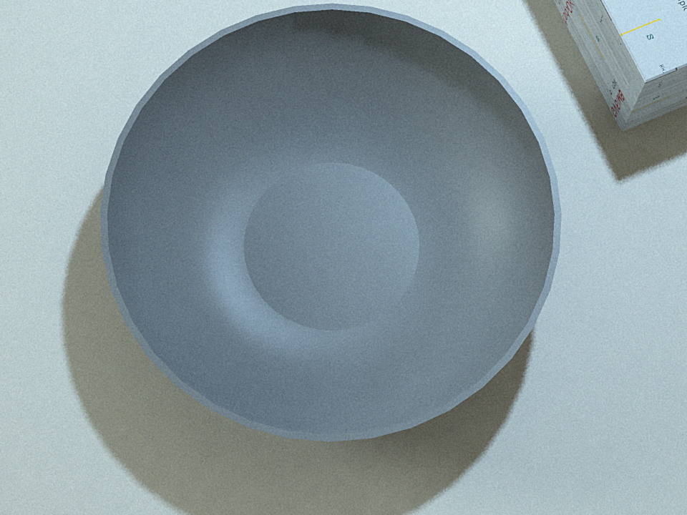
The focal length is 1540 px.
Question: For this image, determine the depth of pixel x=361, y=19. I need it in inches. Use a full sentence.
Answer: The depth of pixel x=361, y=19 is 27.2 inches.

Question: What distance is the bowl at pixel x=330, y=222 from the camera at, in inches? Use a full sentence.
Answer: The range from the camera to the bowl at pixel x=330, y=222 is 27.8 inches.

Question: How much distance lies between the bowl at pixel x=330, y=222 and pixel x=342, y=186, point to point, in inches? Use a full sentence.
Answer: A string stretched from the bowl at pixel x=330, y=222 to pixel x=342, y=186 would measure 0.7 inches.

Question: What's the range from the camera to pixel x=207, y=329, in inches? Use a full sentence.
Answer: The range from the camera to pixel x=207, y=329 is 26.8 inches.

